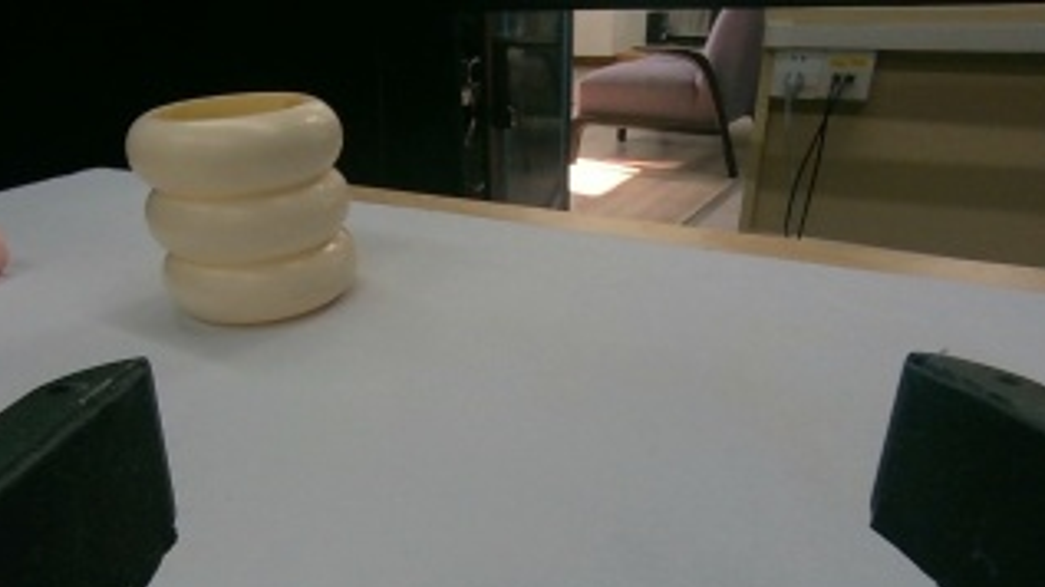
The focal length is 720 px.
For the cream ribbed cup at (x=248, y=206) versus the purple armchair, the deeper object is the purple armchair.
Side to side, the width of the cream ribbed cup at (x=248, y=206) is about 0.10 m.
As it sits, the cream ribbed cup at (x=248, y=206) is 0.10 m tall.
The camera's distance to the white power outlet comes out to 1.34 m.
